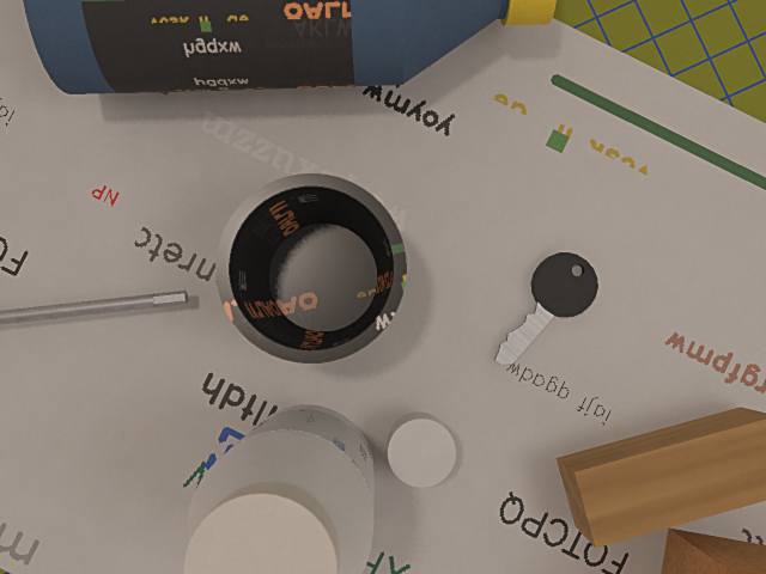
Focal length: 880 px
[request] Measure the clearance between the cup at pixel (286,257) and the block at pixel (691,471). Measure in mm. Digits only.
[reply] 70
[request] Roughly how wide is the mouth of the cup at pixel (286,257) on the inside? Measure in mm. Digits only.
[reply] 44
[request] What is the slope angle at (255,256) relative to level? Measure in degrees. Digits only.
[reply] 83
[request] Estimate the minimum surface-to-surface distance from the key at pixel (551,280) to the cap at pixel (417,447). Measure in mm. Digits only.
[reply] 26
